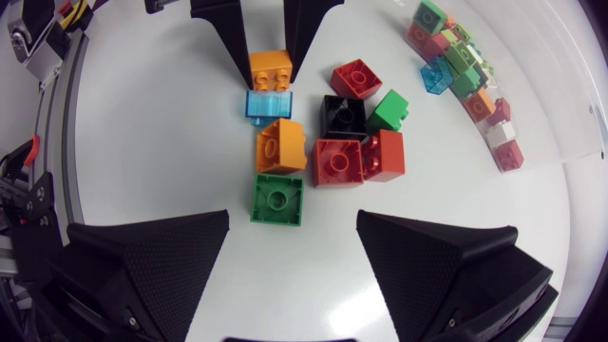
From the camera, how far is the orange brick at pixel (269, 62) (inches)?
Somewhere near 6.0 inches.
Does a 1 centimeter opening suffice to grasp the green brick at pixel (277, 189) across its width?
No.
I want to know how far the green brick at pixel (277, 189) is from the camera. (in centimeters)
It's about 13.6 centimeters away.
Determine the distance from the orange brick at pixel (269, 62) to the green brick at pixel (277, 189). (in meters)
0.096 meters or so.
